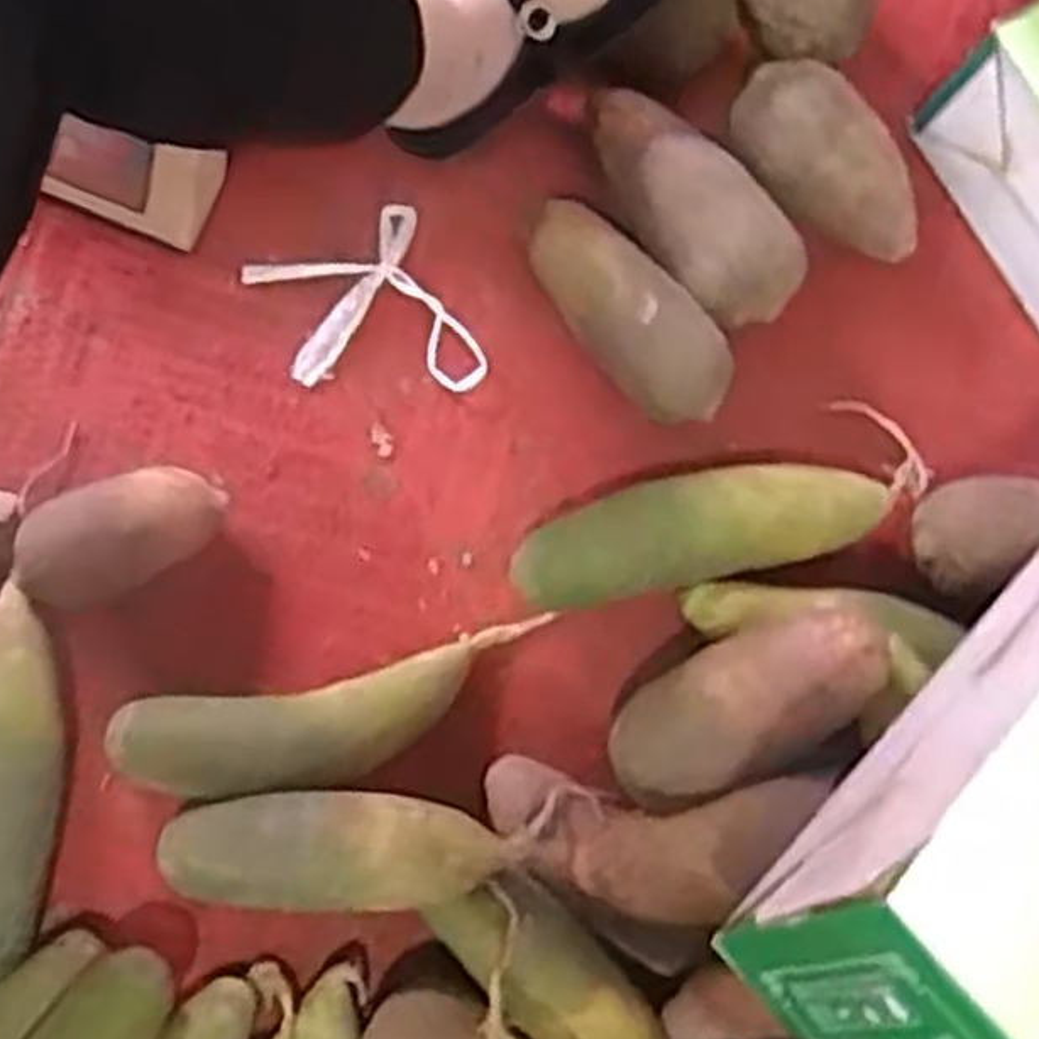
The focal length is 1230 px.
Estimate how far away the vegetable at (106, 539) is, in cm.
69.7
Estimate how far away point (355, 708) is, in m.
0.668
